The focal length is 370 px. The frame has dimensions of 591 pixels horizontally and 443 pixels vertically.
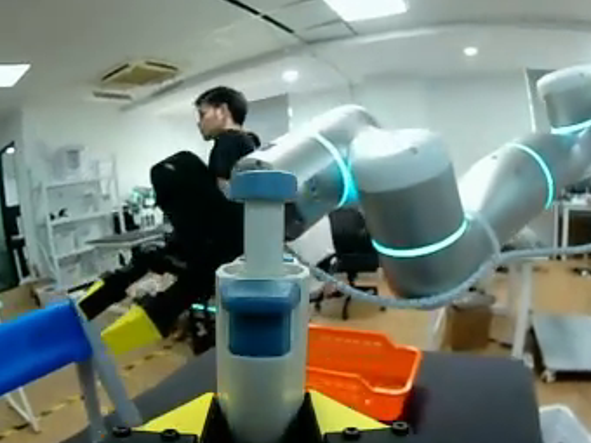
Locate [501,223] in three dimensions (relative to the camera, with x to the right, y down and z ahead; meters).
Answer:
(0.221, -0.003, 0.352)

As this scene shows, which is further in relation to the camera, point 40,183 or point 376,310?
point 40,183

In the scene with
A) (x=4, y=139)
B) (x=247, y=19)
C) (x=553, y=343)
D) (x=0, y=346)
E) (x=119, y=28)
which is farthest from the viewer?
(x=4, y=139)

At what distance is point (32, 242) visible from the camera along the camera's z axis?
3.976m

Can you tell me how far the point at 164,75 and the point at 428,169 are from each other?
14.621ft

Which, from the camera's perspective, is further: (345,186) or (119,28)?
(119,28)

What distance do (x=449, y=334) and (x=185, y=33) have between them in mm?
3338

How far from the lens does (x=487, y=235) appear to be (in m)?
0.343

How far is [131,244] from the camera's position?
2.946 meters

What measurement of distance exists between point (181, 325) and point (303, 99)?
4104 mm

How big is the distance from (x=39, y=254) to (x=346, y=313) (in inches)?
155.17

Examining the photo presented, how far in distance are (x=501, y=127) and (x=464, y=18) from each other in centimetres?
197.8

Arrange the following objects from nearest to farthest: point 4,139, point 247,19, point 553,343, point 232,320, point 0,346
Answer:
1. point 232,320
2. point 0,346
3. point 553,343
4. point 247,19
5. point 4,139

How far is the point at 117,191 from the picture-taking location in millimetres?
4727

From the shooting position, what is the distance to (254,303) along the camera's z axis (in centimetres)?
8.7

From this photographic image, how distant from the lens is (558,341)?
178.8 cm

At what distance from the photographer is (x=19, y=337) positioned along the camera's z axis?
0.289 m

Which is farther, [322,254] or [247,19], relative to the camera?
[247,19]

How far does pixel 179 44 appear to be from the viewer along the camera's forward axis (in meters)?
3.290

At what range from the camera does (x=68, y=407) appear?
1636 millimetres

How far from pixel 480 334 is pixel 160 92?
4636 millimetres

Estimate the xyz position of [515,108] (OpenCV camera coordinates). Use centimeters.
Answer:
(307.8, -162.4, 432.7)

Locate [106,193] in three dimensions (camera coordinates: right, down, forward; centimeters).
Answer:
(-266.0, -44.3, 476.7)
